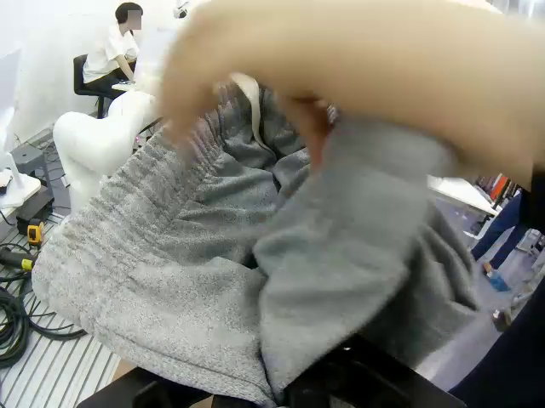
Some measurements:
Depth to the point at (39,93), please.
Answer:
Approximately 216.6 centimetres.
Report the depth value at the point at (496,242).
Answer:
309.9 centimetres, roughly.
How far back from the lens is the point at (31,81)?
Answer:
Close to 199.7 centimetres.
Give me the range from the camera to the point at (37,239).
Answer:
69.2 centimetres, roughly.
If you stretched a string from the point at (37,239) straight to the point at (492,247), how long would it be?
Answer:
Estimated: 414.5 centimetres.
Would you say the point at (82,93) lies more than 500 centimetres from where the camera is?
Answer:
no
